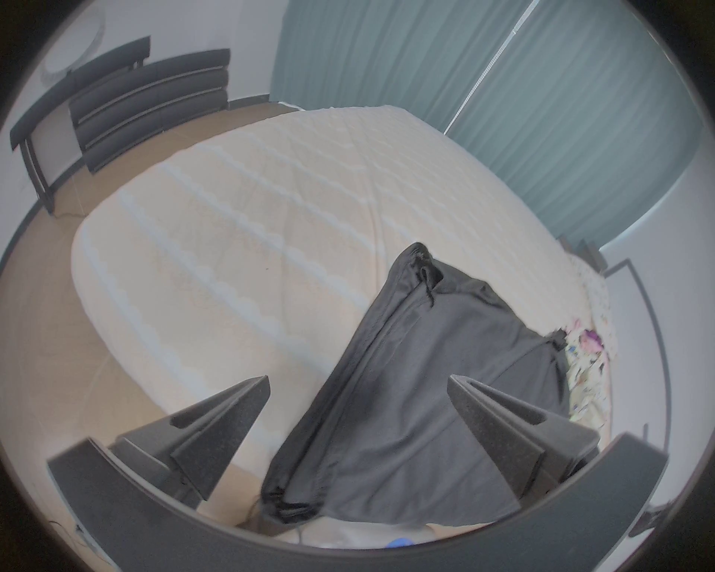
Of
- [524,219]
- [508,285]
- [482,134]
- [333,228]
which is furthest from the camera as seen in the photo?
[482,134]

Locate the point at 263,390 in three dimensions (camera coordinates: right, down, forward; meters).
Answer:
(-0.048, 0.054, 0.087)

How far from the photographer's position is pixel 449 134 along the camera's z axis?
3.610ft

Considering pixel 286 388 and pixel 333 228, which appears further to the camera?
pixel 333 228

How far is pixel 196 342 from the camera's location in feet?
0.427

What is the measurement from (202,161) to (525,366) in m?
0.621

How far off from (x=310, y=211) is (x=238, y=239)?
9.8cm

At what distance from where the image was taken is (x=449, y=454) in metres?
0.149

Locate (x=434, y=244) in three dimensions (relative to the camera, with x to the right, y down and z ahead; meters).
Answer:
(0.126, -0.068, 0.298)

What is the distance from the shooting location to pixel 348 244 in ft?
0.769

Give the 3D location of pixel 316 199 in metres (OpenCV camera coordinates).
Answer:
(-0.056, -0.120, 0.254)

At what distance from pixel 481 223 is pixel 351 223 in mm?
371

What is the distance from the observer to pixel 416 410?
16.2cm

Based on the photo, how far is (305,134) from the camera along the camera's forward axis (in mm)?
339

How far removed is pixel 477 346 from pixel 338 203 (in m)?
0.280

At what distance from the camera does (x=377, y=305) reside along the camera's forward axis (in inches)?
8.03

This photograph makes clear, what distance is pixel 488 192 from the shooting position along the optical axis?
0.605 metres

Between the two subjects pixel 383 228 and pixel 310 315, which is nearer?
pixel 310 315

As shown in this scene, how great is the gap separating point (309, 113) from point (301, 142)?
20.0 cm

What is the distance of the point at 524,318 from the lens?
32.0cm

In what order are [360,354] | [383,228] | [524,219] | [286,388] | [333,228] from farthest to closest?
[524,219] → [383,228] → [333,228] → [360,354] → [286,388]

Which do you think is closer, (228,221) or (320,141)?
(228,221)

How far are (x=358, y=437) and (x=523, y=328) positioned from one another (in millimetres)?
351
